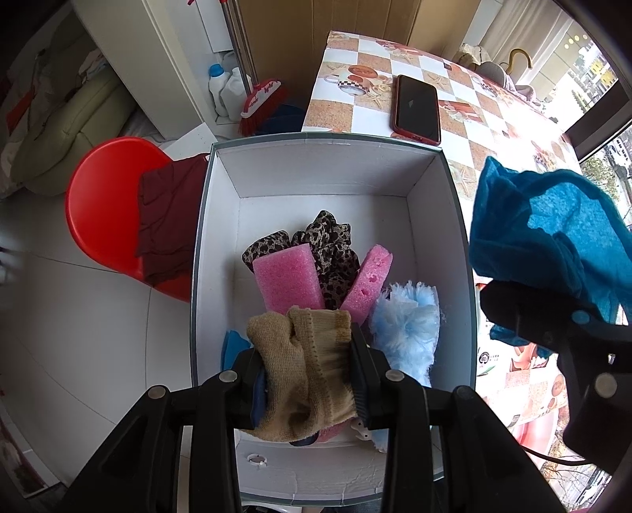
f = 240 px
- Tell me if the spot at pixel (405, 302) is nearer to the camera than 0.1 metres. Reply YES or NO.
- NO
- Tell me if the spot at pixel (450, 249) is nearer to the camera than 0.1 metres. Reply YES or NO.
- NO
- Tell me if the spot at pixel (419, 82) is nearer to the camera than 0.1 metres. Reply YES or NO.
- NO
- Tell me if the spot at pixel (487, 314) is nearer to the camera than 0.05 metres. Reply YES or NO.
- NO
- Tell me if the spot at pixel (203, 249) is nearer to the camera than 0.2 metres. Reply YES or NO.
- YES
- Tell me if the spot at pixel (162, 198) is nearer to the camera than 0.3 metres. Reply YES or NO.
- NO
